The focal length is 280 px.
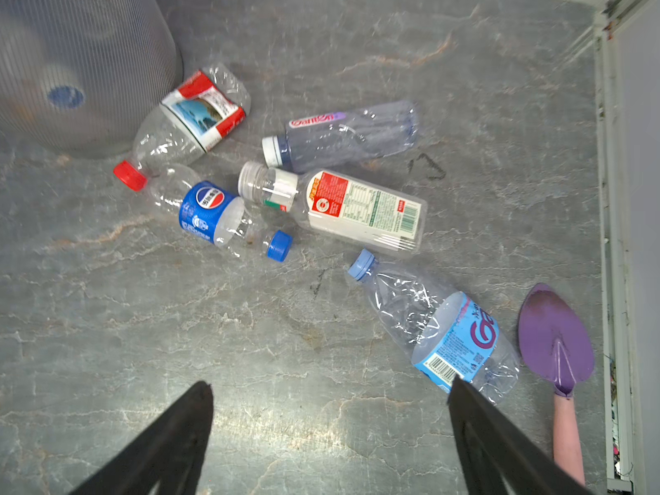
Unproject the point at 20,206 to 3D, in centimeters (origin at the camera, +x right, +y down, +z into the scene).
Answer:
(-37.1, -4.7, 33.2)

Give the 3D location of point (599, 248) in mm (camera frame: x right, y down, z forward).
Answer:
(344, 0, 355)

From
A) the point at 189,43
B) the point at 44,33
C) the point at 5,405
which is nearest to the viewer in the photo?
the point at 44,33

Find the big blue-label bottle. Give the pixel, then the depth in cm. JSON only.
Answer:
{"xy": [440, 330], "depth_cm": 28.1}

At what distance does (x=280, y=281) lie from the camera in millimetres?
331

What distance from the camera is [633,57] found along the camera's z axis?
42.2 centimetres

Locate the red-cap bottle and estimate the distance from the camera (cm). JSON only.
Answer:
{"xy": [187, 124], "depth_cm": 30.7}

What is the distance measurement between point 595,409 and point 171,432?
447 millimetres

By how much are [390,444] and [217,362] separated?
0.686ft

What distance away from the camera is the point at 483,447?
2.94 inches

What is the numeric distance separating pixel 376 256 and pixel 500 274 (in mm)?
155

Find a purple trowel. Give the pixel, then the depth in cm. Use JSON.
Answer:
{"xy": [554, 338], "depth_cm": 31.2}

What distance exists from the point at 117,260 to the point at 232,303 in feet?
0.47

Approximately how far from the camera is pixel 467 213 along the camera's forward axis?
13.91 inches

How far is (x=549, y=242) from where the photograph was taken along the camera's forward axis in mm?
353

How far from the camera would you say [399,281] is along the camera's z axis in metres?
0.28

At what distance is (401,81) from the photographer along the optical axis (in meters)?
0.38

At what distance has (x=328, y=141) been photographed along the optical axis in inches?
12.13

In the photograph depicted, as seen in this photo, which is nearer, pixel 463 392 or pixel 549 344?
pixel 463 392

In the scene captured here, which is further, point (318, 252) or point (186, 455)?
point (318, 252)
